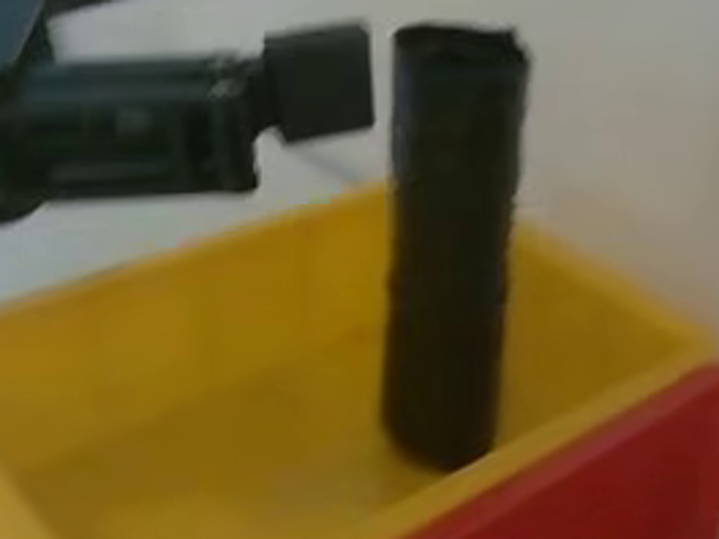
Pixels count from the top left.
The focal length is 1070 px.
Seen from the camera, which is farther off, the black roll at pixel (453, 246) or the spot at (172, 213)?
A) the spot at (172, 213)
B) the black roll at pixel (453, 246)
A)
depth from camera for the spot at (671, 537)
A) 37.7 cm
B) 18.5 cm
A)
What is the true 3D distance from the black roll at pixel (453, 246) to the spot at (96, 268)?
A) 47.8 cm
B) 24.1 cm
B)
Compute the depth of the spot at (96, 268) in camera coordinates.
A) 53.5 cm
B) 25.1 cm
A)
In this photo, does the spot at (671, 355) lie less than 50 cm from the point the shot was taken from?
A) Yes
B) No
A)
